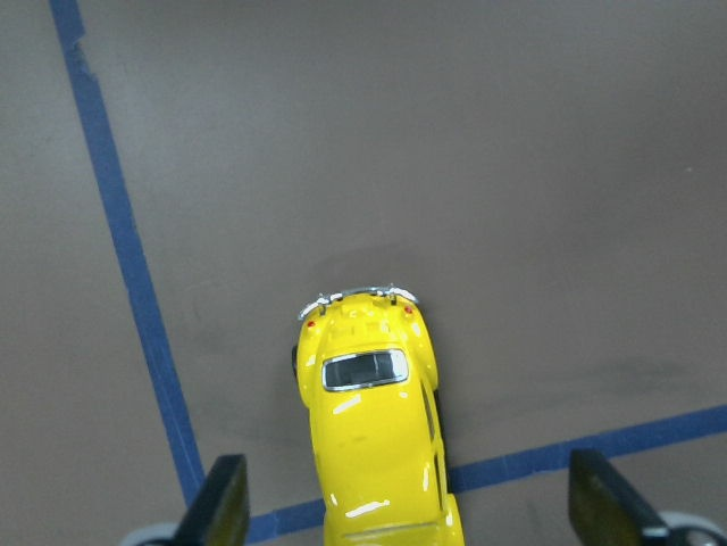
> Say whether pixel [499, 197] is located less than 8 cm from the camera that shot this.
no
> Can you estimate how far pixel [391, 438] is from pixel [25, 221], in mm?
156 mm
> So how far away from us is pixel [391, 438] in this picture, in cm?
16.5 cm
